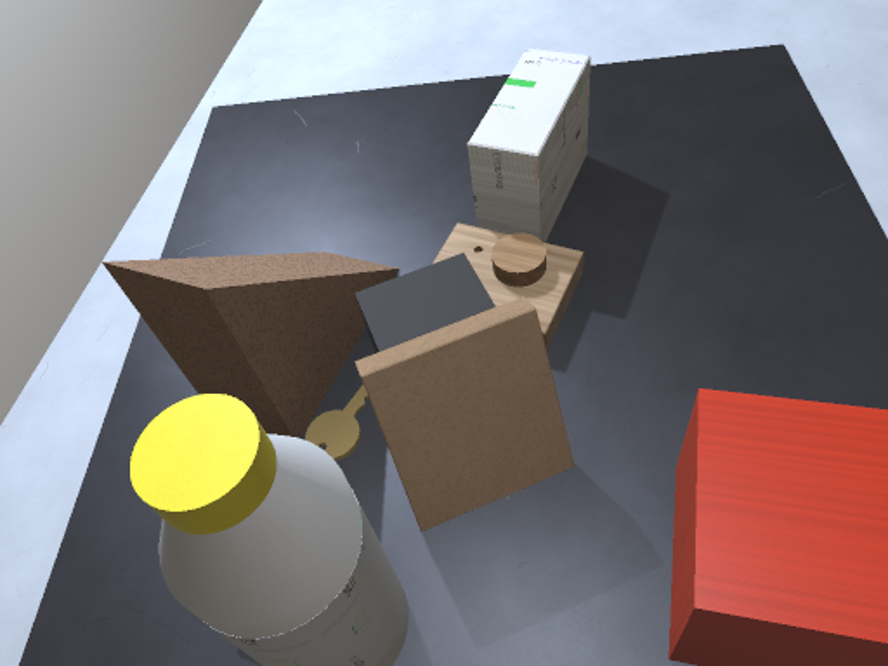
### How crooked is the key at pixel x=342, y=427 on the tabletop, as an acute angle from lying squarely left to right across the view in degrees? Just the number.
74

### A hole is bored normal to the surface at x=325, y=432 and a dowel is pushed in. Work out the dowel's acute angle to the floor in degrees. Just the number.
90

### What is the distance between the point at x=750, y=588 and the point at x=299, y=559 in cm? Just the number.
12.6

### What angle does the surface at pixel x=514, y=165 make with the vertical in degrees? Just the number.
0

